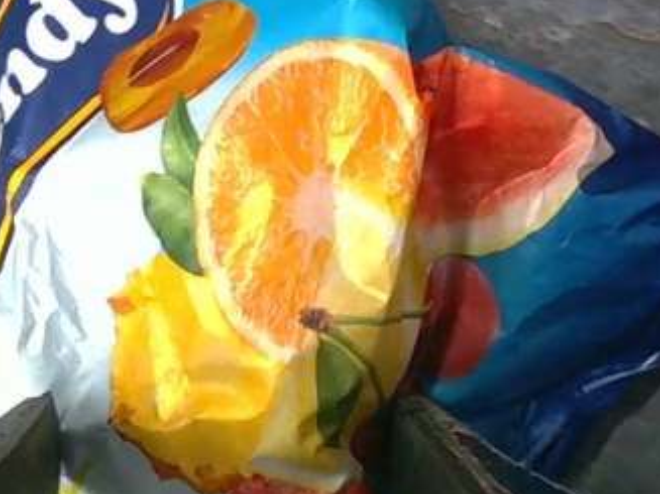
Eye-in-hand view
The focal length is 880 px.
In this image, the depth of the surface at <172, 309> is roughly 13.2 cm.
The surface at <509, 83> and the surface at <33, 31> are 8.1 cm apart.
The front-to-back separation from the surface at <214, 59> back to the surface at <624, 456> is 2.4 cm.
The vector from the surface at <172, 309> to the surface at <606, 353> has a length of 6.7 cm.
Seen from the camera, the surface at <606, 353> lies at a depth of 13.8 cm.
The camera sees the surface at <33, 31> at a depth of 15.1 cm.
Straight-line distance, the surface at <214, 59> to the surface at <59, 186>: 3.3 cm.
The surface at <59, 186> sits 14.2 cm from the camera.
